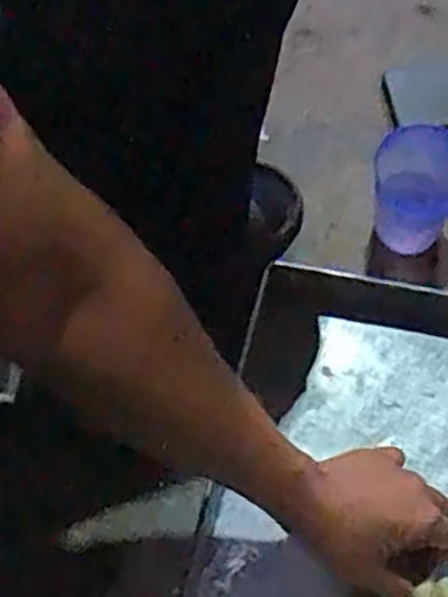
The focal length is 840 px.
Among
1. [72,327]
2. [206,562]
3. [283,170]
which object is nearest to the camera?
[72,327]

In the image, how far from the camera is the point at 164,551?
66.6 cm

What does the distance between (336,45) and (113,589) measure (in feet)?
1.848

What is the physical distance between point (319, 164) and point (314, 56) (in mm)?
143

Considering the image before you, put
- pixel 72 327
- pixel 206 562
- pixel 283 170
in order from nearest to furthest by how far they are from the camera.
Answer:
pixel 72 327, pixel 206 562, pixel 283 170

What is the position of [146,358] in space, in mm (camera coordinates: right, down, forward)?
(-39, 30, 430)

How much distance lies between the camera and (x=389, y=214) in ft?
2.462

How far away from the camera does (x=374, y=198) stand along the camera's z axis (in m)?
0.755

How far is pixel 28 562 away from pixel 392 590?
278 millimetres

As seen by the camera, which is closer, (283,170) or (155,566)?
(155,566)

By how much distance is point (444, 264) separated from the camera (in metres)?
0.740

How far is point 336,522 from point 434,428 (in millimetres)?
187

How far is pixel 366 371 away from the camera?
705mm

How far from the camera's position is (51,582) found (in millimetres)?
657

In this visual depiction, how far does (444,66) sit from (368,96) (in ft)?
0.275

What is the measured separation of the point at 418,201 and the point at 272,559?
1.068ft

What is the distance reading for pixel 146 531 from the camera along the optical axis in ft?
2.205

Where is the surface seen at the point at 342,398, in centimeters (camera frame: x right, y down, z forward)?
(9.9, 8.3, 69.8)

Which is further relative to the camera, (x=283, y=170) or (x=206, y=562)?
(x=283, y=170)

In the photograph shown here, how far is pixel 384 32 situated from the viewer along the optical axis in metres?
0.856

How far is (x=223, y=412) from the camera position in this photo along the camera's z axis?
47.3 centimetres

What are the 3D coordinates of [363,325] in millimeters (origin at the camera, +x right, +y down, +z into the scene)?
(120, 23, 718)

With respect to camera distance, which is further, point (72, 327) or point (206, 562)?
point (206, 562)
